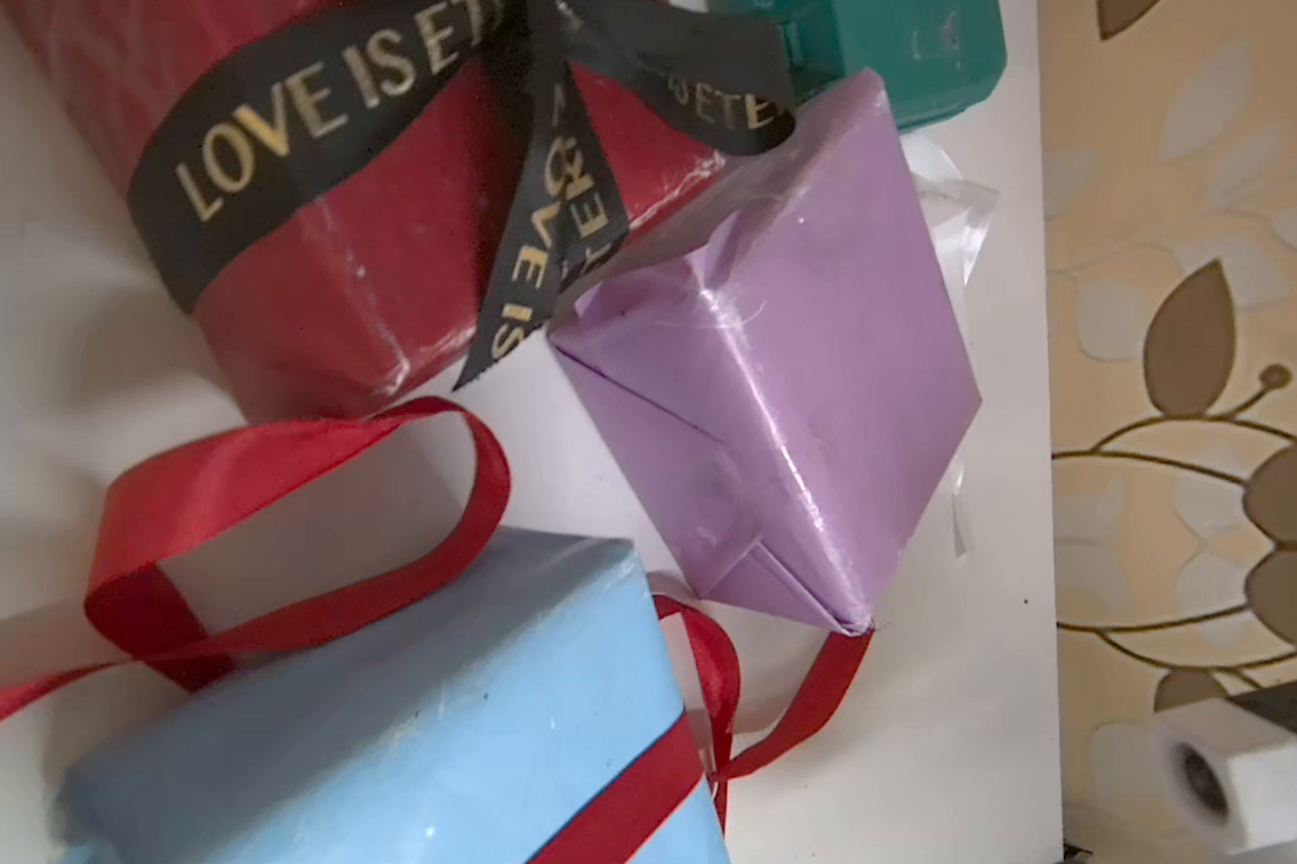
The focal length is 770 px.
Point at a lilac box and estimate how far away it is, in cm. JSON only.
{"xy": [766, 359], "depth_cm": 22.7}
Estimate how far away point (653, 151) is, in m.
0.199
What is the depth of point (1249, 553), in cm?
57.8
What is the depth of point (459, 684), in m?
0.160
